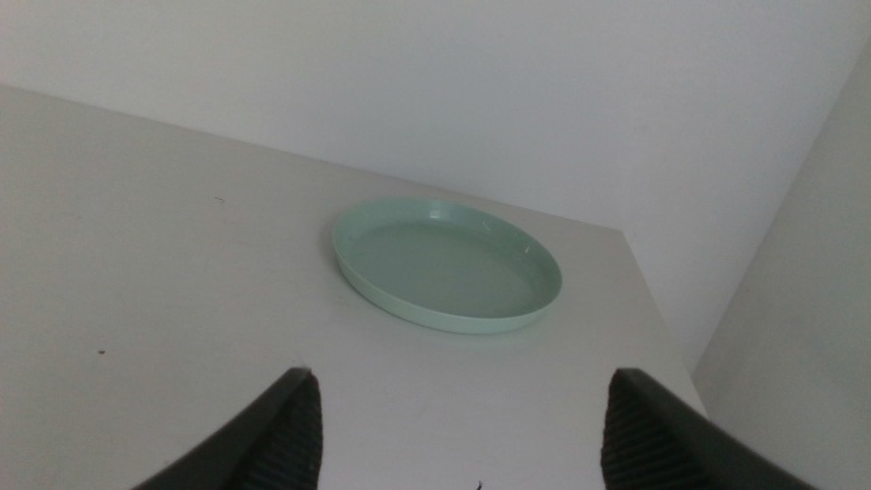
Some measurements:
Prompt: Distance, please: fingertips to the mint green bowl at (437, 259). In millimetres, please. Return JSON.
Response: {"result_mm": 396}

